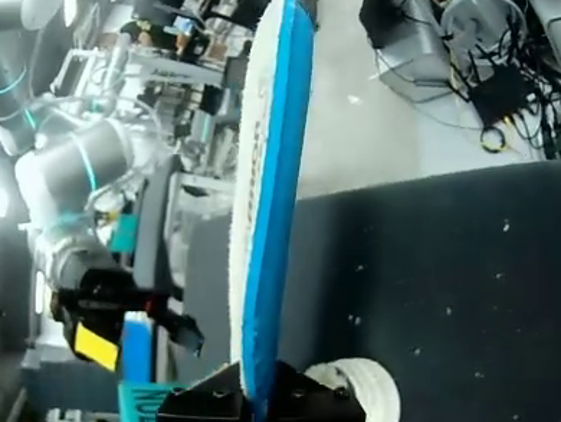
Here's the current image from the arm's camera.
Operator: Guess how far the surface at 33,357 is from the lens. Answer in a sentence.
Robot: Looking through the camera, the surface at 33,357 is about 120.1 centimeters away.
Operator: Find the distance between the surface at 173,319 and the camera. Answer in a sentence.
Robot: From the lens, the surface at 173,319 is about 28.2 centimeters away.
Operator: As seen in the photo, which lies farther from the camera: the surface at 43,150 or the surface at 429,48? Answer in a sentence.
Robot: Between the surface at 43,150 and the surface at 429,48, the more distant from the lens is the surface at 429,48.
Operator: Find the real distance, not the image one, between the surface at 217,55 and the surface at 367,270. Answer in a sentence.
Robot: The distance separating the surface at 217,55 and the surface at 367,270 is roughly 225.8 centimeters.
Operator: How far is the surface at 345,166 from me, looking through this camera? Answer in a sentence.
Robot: Judging by eye, the surface at 345,166 is 138.0 centimeters from the camera.
